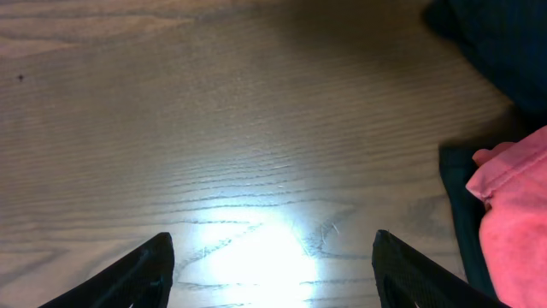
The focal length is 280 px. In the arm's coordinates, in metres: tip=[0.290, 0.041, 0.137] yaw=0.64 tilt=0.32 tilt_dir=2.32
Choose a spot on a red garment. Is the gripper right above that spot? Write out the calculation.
Red garment: pixel (508, 182)
Spot straight below the gripper: (277, 173)
Error right in the picture ≈ 0.167 m
Error up in the picture ≈ 0.004 m
Picture right, in the arm's axes = (cos(yaw), sin(yaw)) = (cos(0.64), sin(0.64)) = (0.802, 0.597)
Picture up, in the arm's axes = (-sin(yaw), cos(yaw)) = (-0.597, 0.802)
Move = error right × picture right + error up × picture up = 0.167 × (0.802, 0.597) + 0.004 × (-0.597, 0.802) = (0.132, 0.103) m
New position = tip + move = (0.290, 0.041) + (0.132, 0.103) = (0.422, 0.144) m
Distance to move = √(0.132² + 0.103²) = 0.167 m
Lined up (within 0.02 m)? 0.167 ≥ 0.02, so no
